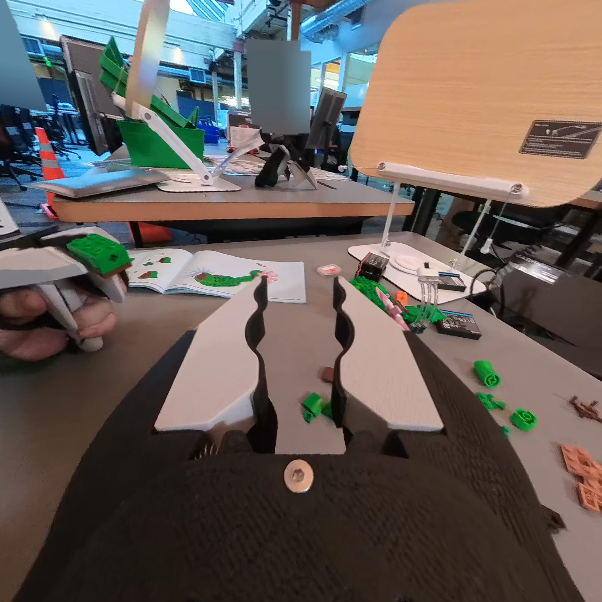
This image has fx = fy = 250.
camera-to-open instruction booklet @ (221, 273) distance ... 391 mm.
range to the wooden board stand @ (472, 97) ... 360 mm.
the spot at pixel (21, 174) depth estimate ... 3398 mm.
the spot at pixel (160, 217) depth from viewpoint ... 439 mm.
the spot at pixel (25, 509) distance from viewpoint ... 149 mm.
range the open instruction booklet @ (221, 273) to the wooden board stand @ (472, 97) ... 444 mm.
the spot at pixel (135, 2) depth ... 4674 mm.
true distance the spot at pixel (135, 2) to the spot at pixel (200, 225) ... 7399 mm.
